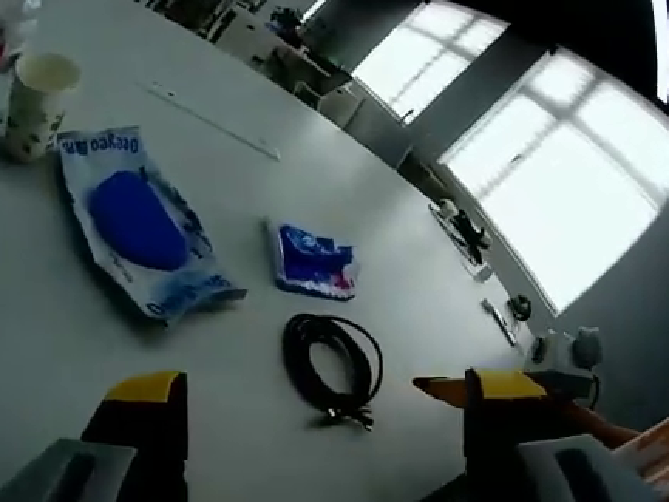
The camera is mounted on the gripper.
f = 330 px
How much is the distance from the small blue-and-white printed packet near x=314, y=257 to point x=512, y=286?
Roughly 220 cm in a straight line.
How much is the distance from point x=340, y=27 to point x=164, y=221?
Roughly 620 cm in a straight line.
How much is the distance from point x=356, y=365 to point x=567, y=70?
Roughly 330 cm in a straight line.
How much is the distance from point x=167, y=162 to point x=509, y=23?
Roughly 395 cm in a straight line.
